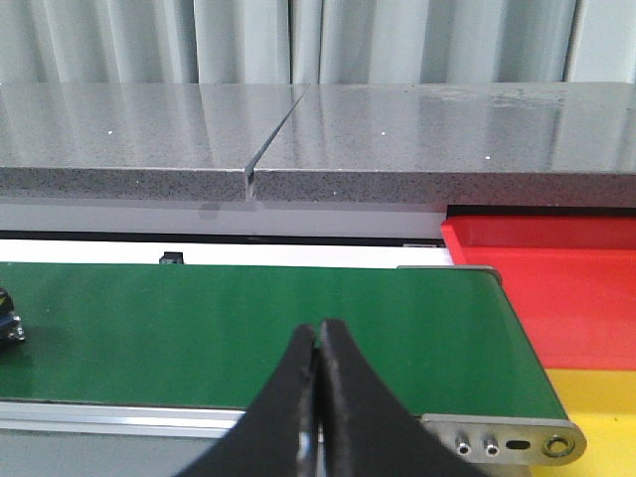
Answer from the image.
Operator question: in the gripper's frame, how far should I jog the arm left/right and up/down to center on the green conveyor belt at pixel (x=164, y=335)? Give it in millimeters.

It's 101 mm left and 106 mm down.

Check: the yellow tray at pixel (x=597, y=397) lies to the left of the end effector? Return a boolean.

False

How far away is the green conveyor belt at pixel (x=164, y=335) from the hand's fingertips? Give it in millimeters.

About 228 mm straight-line.

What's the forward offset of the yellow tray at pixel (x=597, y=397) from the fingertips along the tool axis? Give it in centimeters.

18.0 cm.

